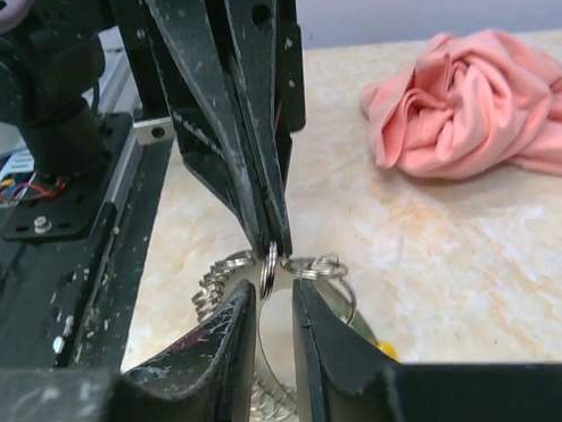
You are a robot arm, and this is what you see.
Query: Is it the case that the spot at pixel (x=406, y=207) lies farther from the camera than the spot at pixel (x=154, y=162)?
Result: no
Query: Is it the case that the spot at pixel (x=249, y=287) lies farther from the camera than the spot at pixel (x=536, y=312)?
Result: no
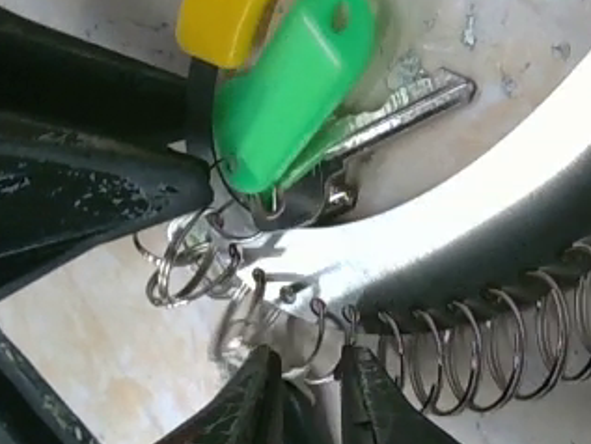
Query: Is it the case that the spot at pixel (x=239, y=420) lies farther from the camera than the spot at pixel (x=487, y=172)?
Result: no
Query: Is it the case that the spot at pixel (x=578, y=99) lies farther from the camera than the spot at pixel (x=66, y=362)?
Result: no
